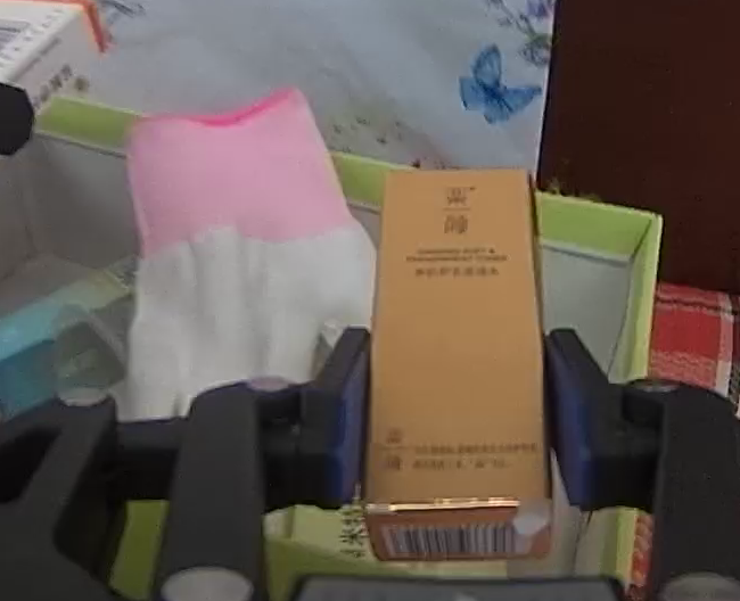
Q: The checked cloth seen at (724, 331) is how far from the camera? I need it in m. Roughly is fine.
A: Approximately 0.36 m.
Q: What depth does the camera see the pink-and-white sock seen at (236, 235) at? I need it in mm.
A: Depth: 272 mm.
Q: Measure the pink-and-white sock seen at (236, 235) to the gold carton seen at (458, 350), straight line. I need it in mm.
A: They're about 156 mm apart.
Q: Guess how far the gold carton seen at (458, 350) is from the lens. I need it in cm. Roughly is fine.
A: 13 cm.
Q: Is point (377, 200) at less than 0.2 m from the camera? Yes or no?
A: no
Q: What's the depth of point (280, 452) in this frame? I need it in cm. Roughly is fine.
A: The depth is 10 cm.
